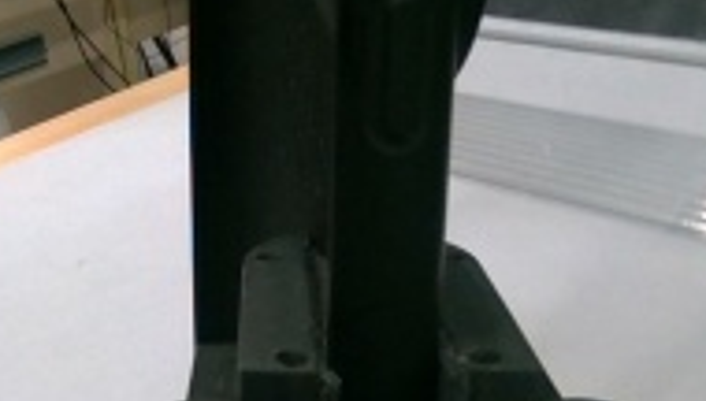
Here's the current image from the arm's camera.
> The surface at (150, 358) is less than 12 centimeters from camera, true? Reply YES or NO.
NO.
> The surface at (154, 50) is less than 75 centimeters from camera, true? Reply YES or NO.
NO.
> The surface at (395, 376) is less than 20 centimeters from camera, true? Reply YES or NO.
YES.
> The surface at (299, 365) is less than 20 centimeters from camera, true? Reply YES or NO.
YES.
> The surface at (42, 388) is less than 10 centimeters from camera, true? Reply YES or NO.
NO.
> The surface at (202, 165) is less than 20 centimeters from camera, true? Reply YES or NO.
YES.
